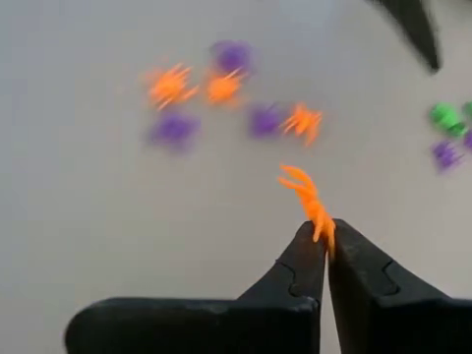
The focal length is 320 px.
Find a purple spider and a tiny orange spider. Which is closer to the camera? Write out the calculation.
Purple spider: pixel (446, 156), depth ≈ 27.8 cm
Tiny orange spider: pixel (168, 92), depth ≈ 21.4 cm
Comparison: 21.4 < 27.8
Closer to the camera: tiny orange spider
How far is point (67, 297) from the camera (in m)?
0.167
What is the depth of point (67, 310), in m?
0.166
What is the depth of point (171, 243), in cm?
19.1
